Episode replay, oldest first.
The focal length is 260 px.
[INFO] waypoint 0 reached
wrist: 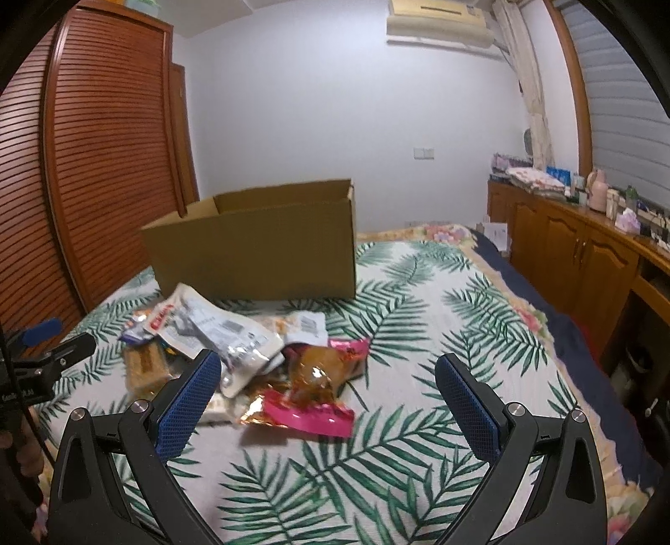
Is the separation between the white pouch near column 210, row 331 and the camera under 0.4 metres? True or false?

true

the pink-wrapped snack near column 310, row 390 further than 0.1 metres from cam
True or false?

true

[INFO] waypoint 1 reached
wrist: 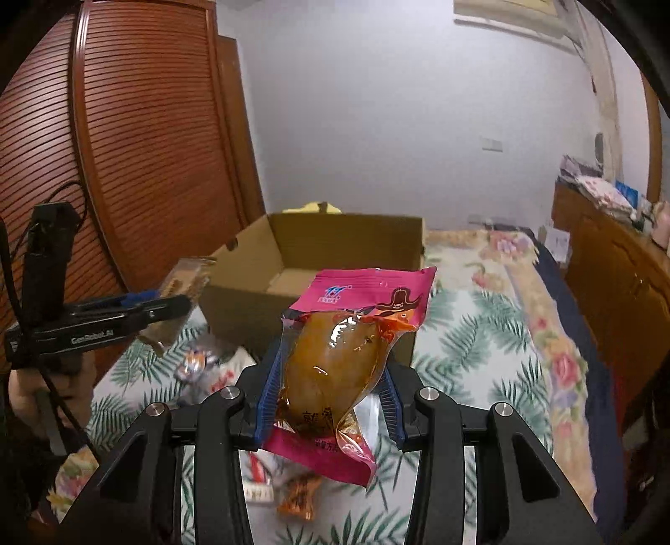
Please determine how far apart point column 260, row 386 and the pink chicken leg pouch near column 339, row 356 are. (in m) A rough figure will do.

0.03

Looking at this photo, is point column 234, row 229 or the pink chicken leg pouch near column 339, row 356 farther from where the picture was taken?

point column 234, row 229

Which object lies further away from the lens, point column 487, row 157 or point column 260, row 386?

point column 487, row 157

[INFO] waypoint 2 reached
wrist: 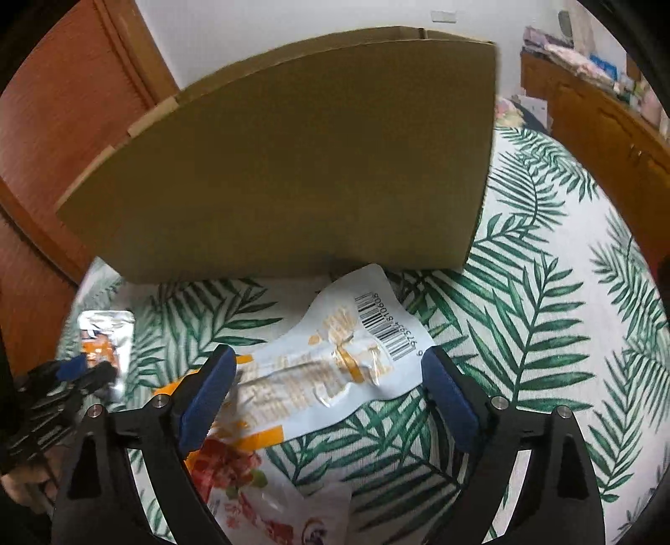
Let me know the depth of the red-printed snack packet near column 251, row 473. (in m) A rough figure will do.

0.10

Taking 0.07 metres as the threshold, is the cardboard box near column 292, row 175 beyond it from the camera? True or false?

true

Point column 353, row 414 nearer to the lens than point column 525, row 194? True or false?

true

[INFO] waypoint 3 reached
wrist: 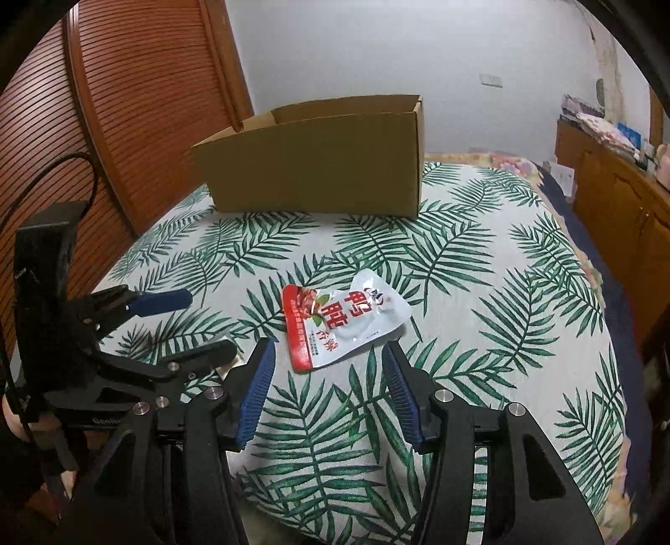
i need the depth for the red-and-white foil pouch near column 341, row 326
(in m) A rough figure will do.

0.19

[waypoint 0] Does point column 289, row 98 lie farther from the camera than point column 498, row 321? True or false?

true

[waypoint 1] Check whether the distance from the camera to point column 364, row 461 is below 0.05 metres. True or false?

false

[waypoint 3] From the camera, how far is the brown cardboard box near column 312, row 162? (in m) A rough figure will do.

0.27

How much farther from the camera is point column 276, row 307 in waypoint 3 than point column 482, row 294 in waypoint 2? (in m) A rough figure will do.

0.09

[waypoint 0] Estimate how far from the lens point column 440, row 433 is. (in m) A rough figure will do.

0.15

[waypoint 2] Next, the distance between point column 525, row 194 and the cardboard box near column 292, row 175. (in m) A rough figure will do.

0.19

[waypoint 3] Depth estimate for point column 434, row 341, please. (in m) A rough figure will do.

0.17

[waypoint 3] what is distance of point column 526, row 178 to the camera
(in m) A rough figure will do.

0.86

